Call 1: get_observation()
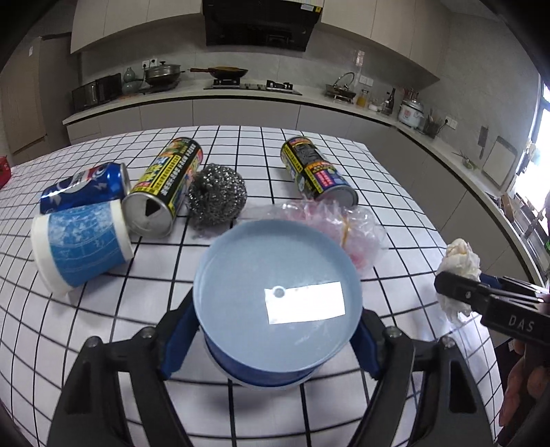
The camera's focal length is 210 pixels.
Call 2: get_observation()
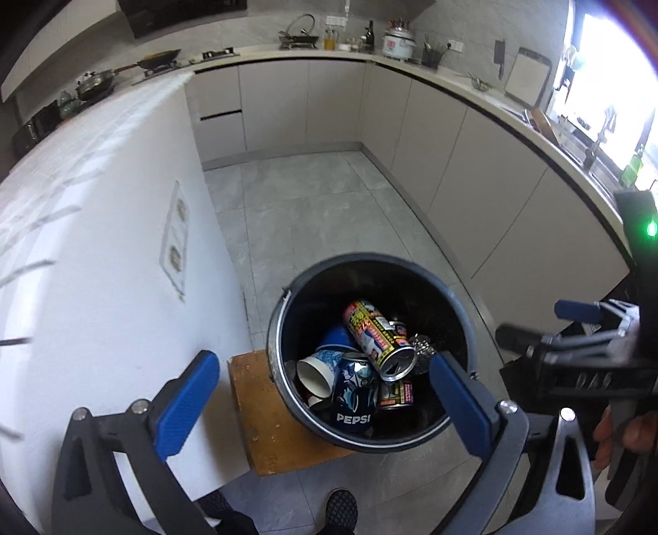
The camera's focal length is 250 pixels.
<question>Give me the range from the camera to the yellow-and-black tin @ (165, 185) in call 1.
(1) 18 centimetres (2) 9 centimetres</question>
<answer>1</answer>
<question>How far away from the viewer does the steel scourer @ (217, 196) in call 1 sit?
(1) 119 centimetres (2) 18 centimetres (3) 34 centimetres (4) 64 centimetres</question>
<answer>2</answer>
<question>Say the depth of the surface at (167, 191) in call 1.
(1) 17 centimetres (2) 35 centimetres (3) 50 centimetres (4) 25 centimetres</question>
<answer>1</answer>
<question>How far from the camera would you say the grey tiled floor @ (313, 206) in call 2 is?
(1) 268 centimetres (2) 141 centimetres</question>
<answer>2</answer>
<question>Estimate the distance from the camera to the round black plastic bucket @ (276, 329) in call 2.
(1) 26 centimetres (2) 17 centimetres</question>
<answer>1</answer>
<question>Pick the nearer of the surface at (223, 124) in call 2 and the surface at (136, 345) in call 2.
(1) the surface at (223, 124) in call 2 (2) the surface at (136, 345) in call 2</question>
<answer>2</answer>
